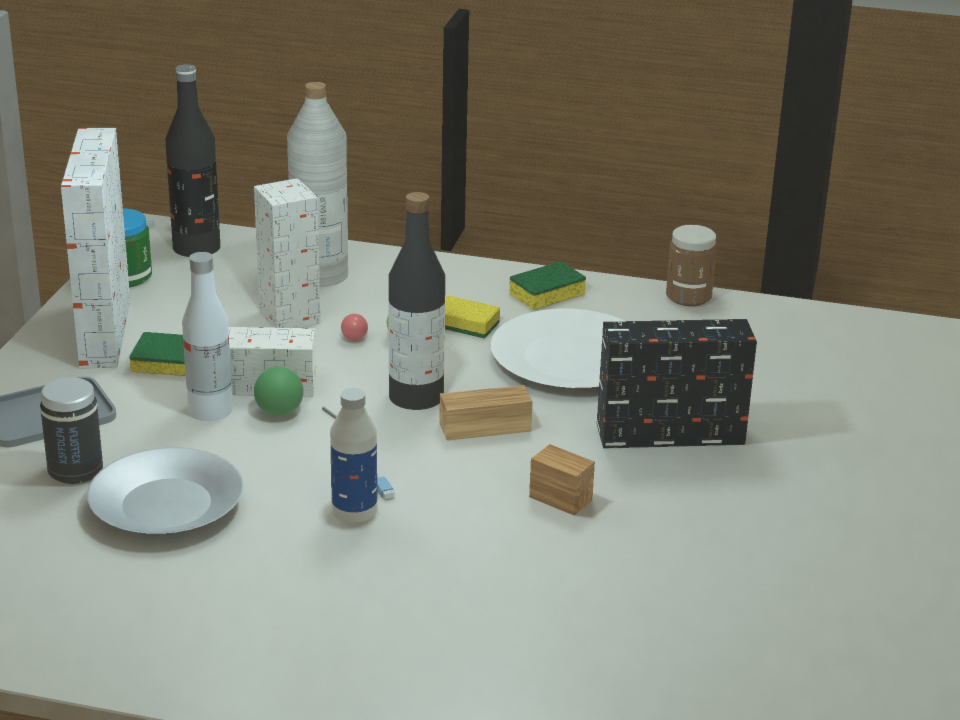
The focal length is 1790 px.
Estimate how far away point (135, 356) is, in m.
2.51
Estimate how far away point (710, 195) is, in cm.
524.5
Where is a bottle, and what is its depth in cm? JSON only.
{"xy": [353, 460], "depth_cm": 216.7}
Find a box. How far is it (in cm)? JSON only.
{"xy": [96, 246], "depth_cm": 243.2}
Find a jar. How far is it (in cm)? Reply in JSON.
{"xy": [691, 265], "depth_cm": 268.8}
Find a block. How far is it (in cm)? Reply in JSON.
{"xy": [485, 412], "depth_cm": 237.3}
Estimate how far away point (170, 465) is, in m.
2.29
